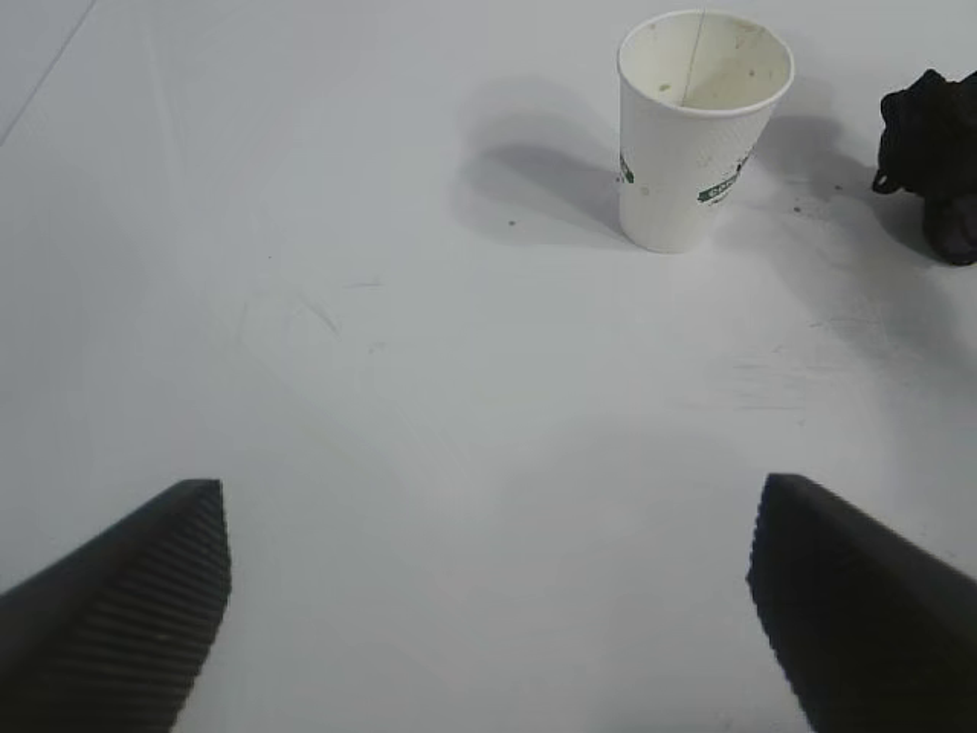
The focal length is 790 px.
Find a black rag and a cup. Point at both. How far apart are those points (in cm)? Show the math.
Black rag: pixel (935, 145), depth ≈ 46.3 cm
Cup: pixel (695, 129), depth ≈ 40.0 cm
Difference across the image ≈ 15.5 cm
Depth difference = 46.3 − 40.0 = 6.3 cm
Distance = √(difference across the image² + depth difference²) = √(15.5² + 6.3²) = 16.7 cm
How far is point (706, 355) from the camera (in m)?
0.45
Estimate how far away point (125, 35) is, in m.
0.62
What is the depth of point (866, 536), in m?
0.10
